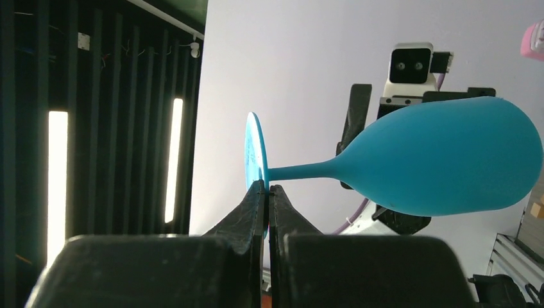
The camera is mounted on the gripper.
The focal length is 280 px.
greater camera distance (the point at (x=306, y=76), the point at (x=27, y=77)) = point at (x=27, y=77)
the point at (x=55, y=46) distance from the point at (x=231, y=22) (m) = 1.17
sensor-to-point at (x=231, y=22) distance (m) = 0.86
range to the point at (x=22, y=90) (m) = 1.32
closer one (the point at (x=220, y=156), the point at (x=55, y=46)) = point at (x=220, y=156)
